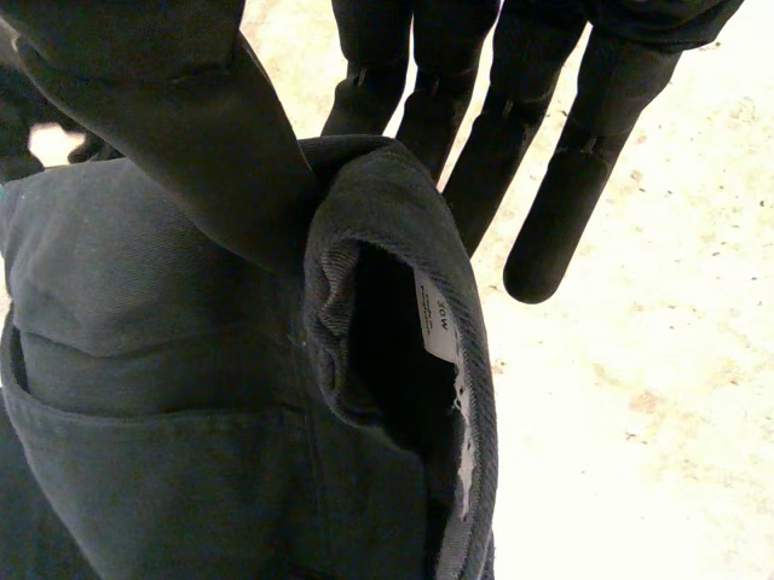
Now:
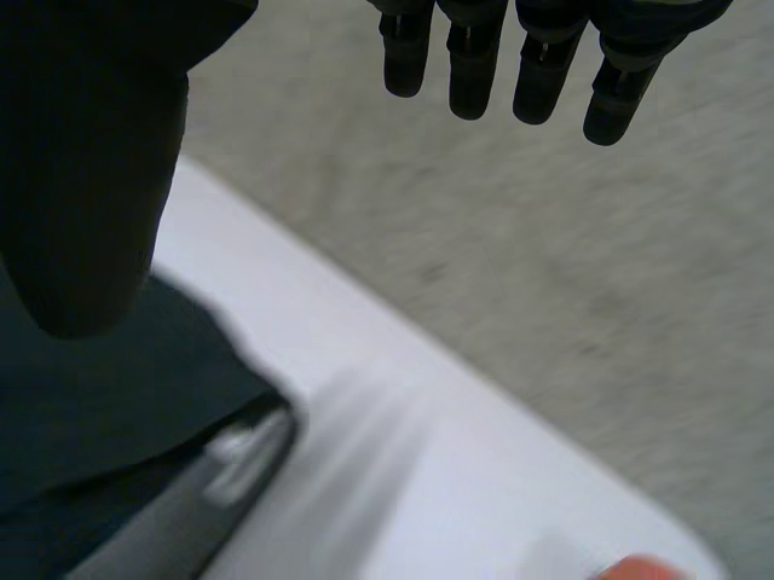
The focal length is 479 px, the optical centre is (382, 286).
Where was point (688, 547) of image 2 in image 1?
out of view
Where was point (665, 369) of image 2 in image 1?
[694, 456]
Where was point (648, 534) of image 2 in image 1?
out of view
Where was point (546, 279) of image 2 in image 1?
[593, 378]
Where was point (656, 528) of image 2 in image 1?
out of view
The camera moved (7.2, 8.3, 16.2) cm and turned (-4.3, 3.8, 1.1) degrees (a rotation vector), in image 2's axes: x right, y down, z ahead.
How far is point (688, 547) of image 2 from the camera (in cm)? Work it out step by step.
In image 1: out of view, so can't triangulate
Estimated depth ~ 52.8 cm
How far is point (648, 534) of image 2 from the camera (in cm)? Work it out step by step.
In image 1: out of view, so can't triangulate
Estimated depth ~ 50.3 cm
